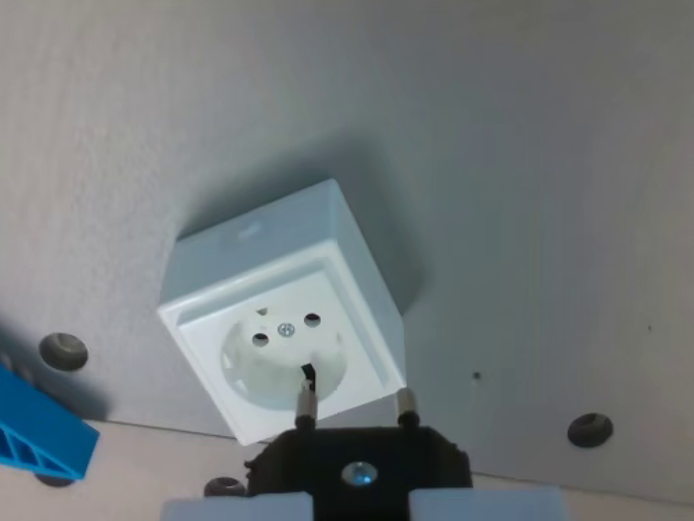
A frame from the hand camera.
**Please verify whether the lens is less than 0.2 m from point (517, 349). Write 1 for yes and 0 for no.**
0

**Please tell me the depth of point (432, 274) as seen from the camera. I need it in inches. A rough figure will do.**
About 12 in from the camera.

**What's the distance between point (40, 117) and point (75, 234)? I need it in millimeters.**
approx 41 mm

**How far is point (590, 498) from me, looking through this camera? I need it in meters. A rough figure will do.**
Point (590, 498) sits about 0.36 m away.

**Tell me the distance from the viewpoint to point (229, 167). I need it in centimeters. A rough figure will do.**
Point (229, 167) sits about 28 cm away.

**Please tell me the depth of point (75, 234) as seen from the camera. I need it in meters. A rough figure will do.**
Looks like 0.30 m.

